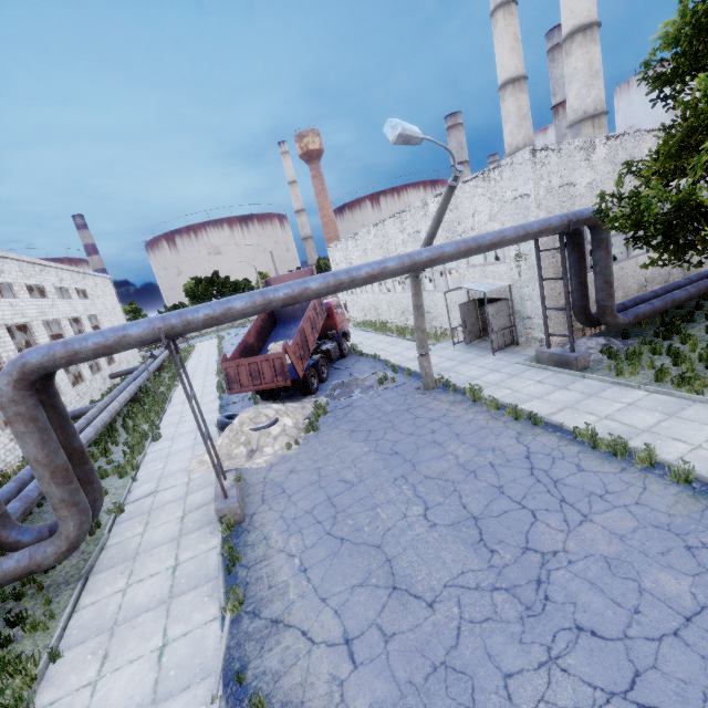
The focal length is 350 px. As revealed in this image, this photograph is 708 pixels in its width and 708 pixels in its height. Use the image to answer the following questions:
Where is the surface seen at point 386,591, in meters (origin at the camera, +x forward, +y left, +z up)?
(6.07, -0.56, -4.07)

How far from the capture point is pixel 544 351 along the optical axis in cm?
1348

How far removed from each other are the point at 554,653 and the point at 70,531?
927 centimetres

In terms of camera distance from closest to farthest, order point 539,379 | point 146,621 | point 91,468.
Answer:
point 146,621, point 91,468, point 539,379

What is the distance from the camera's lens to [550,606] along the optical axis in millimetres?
5191

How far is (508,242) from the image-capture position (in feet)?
35.4

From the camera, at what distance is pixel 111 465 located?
1463cm

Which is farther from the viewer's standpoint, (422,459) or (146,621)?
(422,459)

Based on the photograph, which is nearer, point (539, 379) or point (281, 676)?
point (281, 676)

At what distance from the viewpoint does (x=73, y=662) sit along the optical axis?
622 cm

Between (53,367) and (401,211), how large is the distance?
19.9 m

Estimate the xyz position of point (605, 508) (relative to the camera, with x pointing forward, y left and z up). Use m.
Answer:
(6.62, -4.71, -2.89)

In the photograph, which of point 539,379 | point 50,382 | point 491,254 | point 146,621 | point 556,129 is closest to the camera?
point 146,621

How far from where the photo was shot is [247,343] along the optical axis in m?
17.1

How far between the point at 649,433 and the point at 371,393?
937cm

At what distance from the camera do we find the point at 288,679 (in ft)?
16.7

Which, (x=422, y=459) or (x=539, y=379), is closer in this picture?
(x=422, y=459)

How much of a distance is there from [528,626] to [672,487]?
4.18m

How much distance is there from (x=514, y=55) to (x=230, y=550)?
44.4m

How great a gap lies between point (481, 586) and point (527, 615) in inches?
29.1

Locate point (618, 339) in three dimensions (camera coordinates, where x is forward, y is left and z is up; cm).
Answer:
(1444, -1081, 61)

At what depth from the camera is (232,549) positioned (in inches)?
292

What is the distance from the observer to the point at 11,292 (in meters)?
22.0
